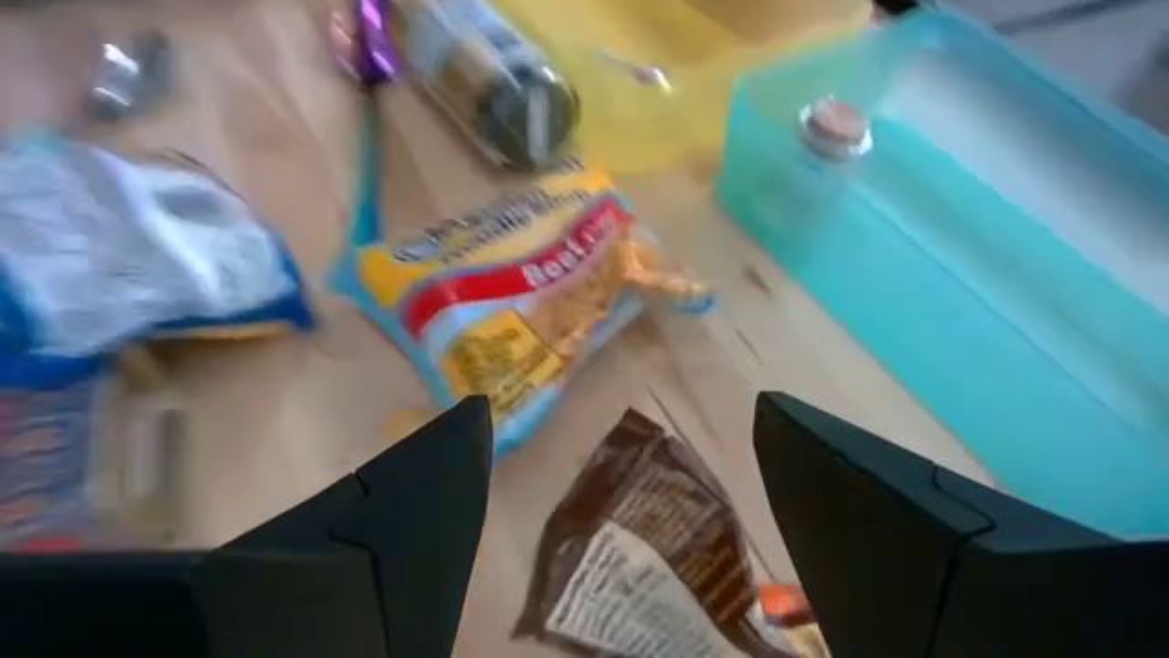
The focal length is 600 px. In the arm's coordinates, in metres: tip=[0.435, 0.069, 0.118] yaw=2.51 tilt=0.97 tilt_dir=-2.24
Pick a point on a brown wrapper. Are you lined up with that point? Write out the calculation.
Brown wrapper: at (638, 536)
Going straight down, the gripper lands at: (600, 556)
Error right in the picture ≈ 0.011 m
Error up in the picture ≈ 0.005 m
Picture right, in the arm's axes = (cos(yaw), sin(yaw)) = (cos(2.51), sin(2.51)) = (-0.807, 0.590)
Picture up, in the arm's axes = (-sin(yaw), cos(yaw)) = (-0.590, -0.807)
Move = error right × picture right + error up × picture up = 0.011 × (-0.807, 0.590) + 0.005 × (-0.590, -0.807) = (-0.012, 0.002) m
New position = tip + move = (0.435, 0.069) + (-0.012, 0.002) = (0.423, 0.071) m
Distance to move = √((-0.012)² + 0.002²) = 0.012 m
Lined up (within 0.02 m)? 0.012 < 0.02, so yes
